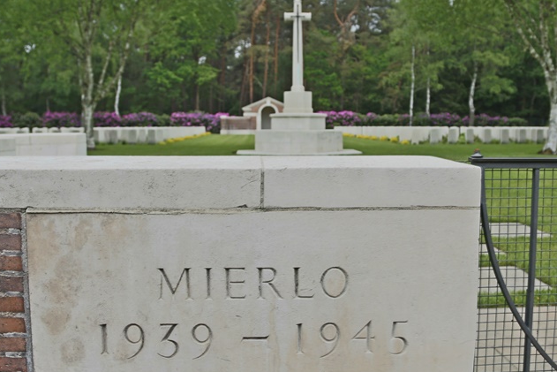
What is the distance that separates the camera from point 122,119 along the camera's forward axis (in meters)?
31.7

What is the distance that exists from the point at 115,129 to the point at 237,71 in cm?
3210

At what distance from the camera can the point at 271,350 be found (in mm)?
2481

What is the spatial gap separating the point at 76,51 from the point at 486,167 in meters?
23.8

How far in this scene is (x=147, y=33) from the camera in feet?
89.5

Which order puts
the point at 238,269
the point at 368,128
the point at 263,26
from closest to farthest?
the point at 238,269 < the point at 368,128 < the point at 263,26

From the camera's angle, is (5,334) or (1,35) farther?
(1,35)

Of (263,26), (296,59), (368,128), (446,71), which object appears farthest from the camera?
(263,26)

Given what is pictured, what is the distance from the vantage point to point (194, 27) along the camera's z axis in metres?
46.3

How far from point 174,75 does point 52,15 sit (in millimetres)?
25454

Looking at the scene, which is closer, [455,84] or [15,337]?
[15,337]

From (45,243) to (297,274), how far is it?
979 mm

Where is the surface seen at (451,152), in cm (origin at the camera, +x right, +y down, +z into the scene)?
(542, -105, 1965)

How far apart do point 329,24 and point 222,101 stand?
1199cm

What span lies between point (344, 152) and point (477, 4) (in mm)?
7002

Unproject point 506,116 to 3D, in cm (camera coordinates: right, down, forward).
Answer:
(1744, -534, 4803)

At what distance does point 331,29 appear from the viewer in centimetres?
5664

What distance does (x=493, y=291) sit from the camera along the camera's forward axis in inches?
202

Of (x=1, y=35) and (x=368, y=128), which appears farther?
(x=368, y=128)

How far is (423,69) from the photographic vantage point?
3825 cm

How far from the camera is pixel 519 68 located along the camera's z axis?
149 ft

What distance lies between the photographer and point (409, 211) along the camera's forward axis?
95.1 inches

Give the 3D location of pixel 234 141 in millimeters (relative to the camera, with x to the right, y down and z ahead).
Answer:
(-2038, -2036, 28812)
